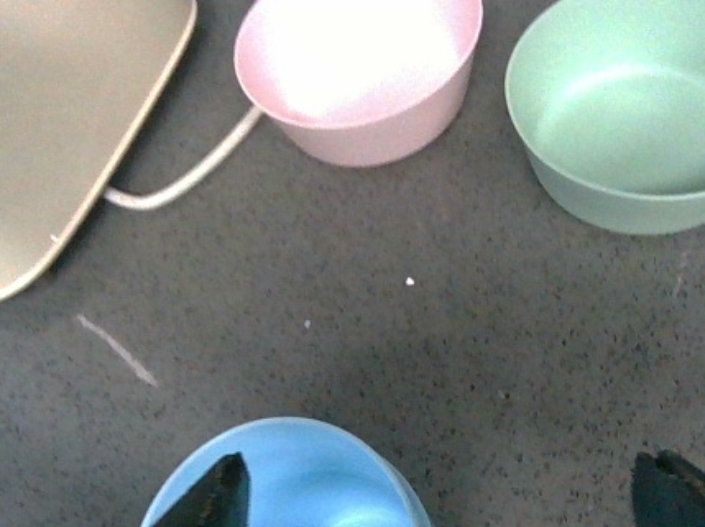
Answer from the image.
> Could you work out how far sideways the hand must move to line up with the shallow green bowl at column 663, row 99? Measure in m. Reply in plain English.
The side offset from the fingertips to the shallow green bowl at column 663, row 99 works out to 0.123 m to the right.
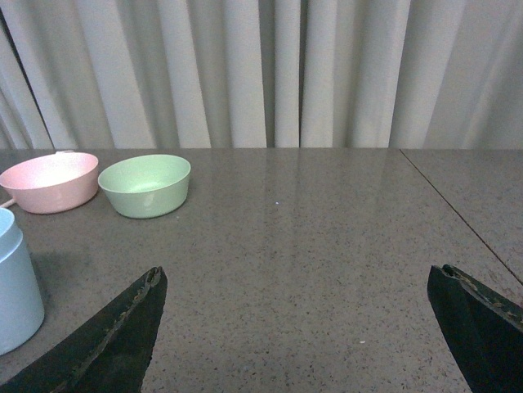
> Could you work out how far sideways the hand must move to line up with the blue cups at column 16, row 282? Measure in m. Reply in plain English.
The side offset from the fingertips to the blue cups at column 16, row 282 works out to 0.189 m to the left.
